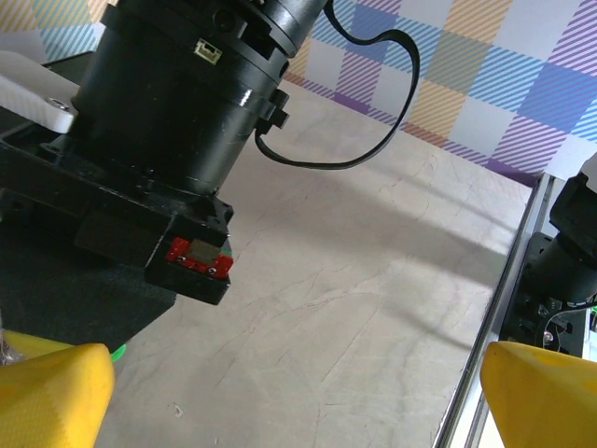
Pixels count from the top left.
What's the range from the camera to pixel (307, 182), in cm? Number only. 50.8
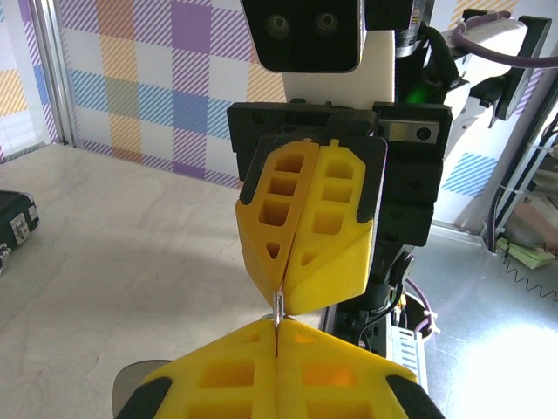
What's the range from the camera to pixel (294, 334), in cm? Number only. 8.2
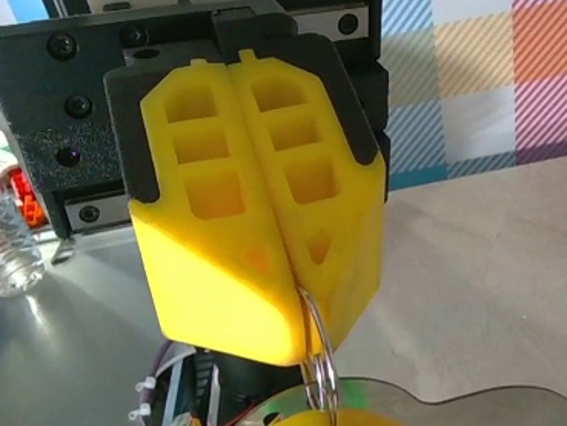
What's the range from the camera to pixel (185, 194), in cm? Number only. 11.2
